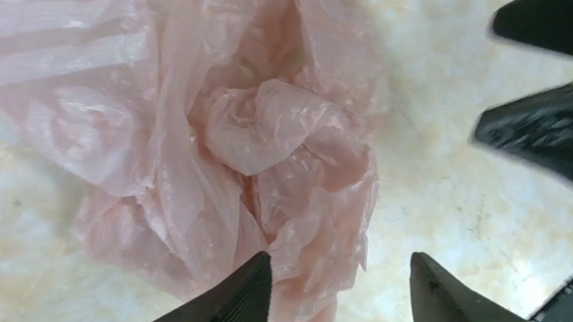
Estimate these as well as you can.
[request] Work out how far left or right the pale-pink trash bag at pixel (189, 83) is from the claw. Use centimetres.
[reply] 6.2 cm left.
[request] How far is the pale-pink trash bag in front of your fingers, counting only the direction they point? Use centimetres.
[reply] 7.1 cm more.
